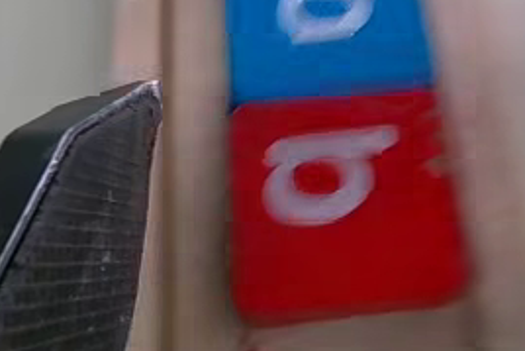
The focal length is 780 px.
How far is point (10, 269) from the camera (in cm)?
6.0
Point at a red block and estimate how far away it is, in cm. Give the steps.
Position in the image: (343, 193)
Opposite edges: (233, 217), (455, 198)
Span in the image = √((455 − 233)² + (217 − 198)²) = 223 px
True span ≈ 3.1 cm
Depth = focal length × true span ÷ span in the image = 780 × 3.1 ÷ 223 = 10.8 cm
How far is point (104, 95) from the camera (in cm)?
9.3
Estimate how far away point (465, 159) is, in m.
0.12
